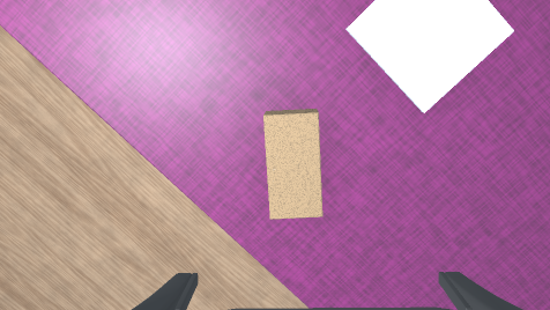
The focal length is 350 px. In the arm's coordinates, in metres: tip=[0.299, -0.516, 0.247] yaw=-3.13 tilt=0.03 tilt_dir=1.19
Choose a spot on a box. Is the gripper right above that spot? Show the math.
Box: at (294, 163)
Going straight down, the gripper lands at: (305, 157)
Error right in the image ≈ -0.011 m
Error up in the image ≈ -0.006 m
Image right, in the arm's axes = (cos(yaw), sin(yaw)) = (cos(-3.13), sin(-3.13)) = (-1.000, -0.012)
Image up, in the arm's axes = (-sin(yaw), cos(yaw)) = (0.012, -1.000)
Move = error right × image right + error up × image up = -0.011 × (-1.000, -0.012) + (-0.006) × (0.012, -1.000) = (0.011, 0.006) m
Goal = tip + move = (0.299, -0.516) + (0.011, 0.006) = (0.310, -0.510) m
Distance to move = √(0.011² + 0.006²) = 0.013 m
Lined up (within 0.02 m)? 0.013 < 0.02, so yes
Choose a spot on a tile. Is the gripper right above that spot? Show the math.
Tile: at (430, 28)
Going straight down, the gripper lands at: (305, 157)
Error right in the image ≈ 0.111 m
Error up in the image ≈ 0.113 m
Image right, in the arm's axes = (cos(yaw), sin(yaw)) = (cos(-3.13), sin(-3.13)) = (-1.000, -0.012)
Image up, in the arm's axes = (-sin(yaw), cos(yaw)) = (0.012, -1.000)
Move = error right × image right + error up × image up = 0.111 × (-1.000, -0.012) + 0.113 × (0.012, -1.000) = (-0.110, -0.114) m
Goal = tip + move = (0.299, -0.516) + (-0.110, -0.114) = (0.189, -0.630) m
Distance to move = √((-0.110)² + (-0.114)²) = 0.158 m
Lined up (within 0.02 m)? 0.158 ≥ 0.02, so no
